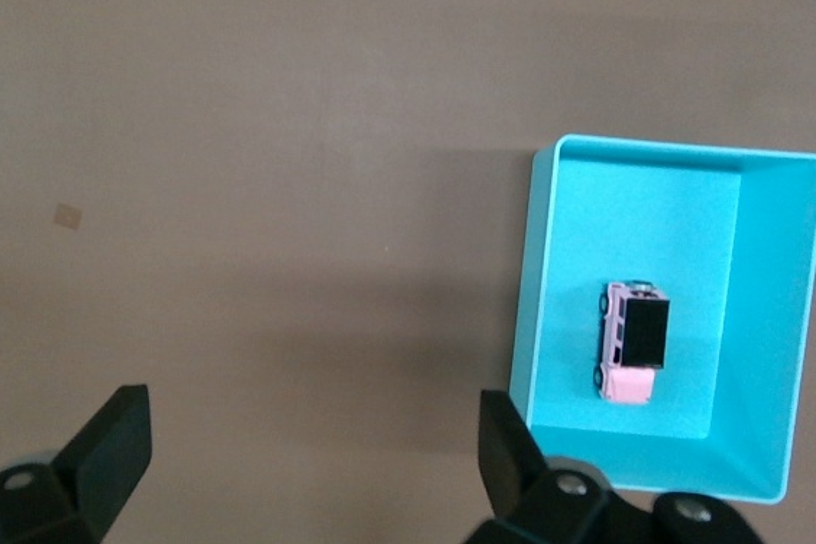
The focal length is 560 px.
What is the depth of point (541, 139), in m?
0.60
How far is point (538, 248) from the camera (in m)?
0.53
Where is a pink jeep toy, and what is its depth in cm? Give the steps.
Pixel: (634, 307)
Opposite edges: (626, 403), (636, 280)
Size in pixels = √((636 − 626)² + (403 − 280)²) = 123 px
Actual size ≈ 12.6 cm
Distance from the camera = focal length × actual size ÷ size in pixels = 560 × 12.6 ÷ 123 = 57.4 cm
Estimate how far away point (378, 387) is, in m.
0.62
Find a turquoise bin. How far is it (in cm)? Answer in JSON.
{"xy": [711, 223], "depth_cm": 59.4}
